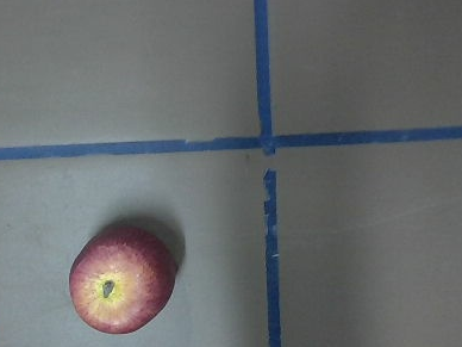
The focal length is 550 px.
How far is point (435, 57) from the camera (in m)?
0.411
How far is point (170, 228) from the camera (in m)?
0.440
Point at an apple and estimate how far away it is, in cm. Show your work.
Location: (123, 271)
Endpoints: (82, 318), (159, 241)
Apparent size = √((159 - 82)² + (318 - 241)²) = 109 px
Actual size ≈ 7.9 cm
Depth = focal length · actual size / apparent size = 550 · 7.9 / 109 = 39.9 cm
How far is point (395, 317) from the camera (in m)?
0.444
